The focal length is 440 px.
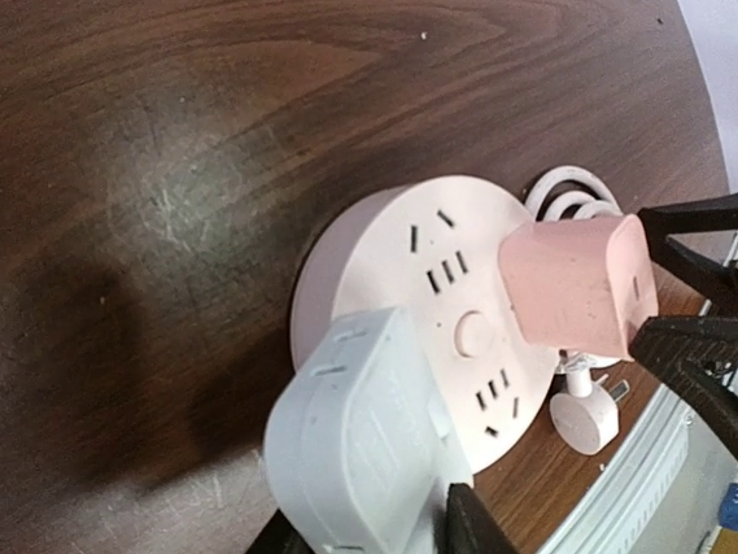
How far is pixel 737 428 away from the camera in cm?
9.6

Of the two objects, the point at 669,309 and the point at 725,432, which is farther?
the point at 669,309

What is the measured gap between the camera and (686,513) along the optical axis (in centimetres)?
36.5

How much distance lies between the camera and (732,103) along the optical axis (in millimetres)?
377

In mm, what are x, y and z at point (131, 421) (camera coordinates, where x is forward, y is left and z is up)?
(109, 69, -41)

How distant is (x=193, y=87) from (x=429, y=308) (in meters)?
0.10

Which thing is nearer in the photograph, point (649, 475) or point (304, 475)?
point (304, 475)

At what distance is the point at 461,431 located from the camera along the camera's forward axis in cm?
13.2

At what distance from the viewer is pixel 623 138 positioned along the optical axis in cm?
24.5

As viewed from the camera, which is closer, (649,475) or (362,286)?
(362,286)

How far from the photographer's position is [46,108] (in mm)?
94

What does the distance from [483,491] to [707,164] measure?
1.365ft

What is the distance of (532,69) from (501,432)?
17.3cm

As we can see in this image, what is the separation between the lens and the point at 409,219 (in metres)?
0.12

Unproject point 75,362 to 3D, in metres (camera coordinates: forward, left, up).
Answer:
(0.101, 0.081, -0.024)

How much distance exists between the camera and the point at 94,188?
0.10m

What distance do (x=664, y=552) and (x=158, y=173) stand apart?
1.837 ft
